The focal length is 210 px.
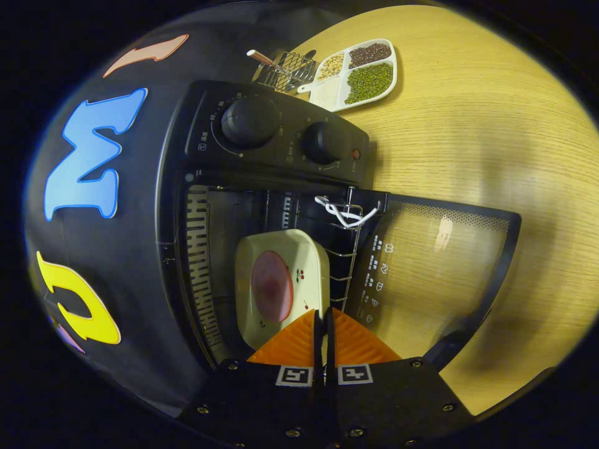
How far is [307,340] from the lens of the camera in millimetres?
95

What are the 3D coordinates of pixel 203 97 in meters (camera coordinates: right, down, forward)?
(-0.066, -0.093, 0.093)

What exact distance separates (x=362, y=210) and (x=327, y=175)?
0.05 m

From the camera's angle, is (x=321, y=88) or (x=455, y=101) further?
(x=321, y=88)

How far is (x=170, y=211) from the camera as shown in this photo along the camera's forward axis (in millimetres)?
105

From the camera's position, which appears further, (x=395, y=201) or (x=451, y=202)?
(x=395, y=201)

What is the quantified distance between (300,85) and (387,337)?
0.46m

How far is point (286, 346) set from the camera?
0.09m

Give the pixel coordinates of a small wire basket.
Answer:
(284, 65)

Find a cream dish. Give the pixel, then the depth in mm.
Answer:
(309, 287), 159 mm

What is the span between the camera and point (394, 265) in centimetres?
17.8

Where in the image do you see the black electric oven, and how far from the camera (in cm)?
[268, 131], 11.7 cm

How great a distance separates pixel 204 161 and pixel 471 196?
199mm

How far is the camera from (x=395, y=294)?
173 mm

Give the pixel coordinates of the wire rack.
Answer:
(340, 262)

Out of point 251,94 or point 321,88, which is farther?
point 321,88

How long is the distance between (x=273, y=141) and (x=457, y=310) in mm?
218

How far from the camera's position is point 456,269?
0.409ft

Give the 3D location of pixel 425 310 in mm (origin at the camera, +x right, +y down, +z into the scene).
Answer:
(117, 93, 144)

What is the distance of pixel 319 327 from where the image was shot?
0.11 meters

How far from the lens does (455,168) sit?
0.12 meters
